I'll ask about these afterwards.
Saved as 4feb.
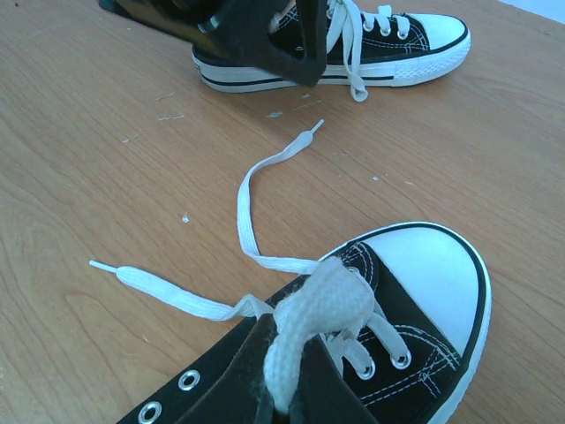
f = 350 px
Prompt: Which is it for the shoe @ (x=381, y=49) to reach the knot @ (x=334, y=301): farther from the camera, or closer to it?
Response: closer

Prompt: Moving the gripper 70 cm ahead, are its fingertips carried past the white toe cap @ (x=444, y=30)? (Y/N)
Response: Y

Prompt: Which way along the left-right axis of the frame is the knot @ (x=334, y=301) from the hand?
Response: right

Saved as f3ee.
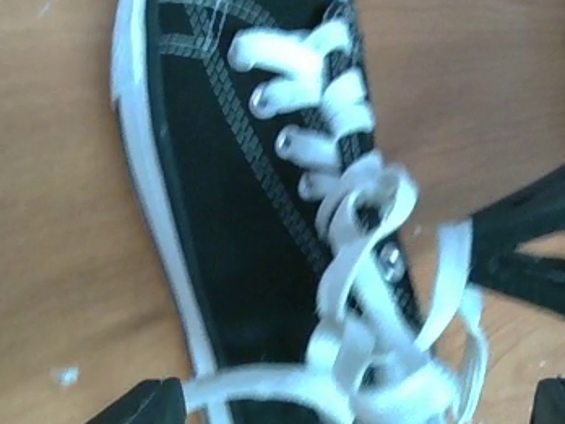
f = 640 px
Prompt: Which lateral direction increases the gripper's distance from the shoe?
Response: right

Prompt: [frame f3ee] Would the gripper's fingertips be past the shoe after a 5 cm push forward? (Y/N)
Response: N

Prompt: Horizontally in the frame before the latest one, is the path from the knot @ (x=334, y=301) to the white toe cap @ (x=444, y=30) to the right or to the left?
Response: right

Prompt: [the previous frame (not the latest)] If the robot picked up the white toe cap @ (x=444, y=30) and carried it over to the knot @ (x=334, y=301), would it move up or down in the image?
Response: down

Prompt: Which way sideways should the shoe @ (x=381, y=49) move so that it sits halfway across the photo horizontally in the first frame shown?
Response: left

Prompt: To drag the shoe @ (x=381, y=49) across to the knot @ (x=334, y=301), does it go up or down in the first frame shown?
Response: down

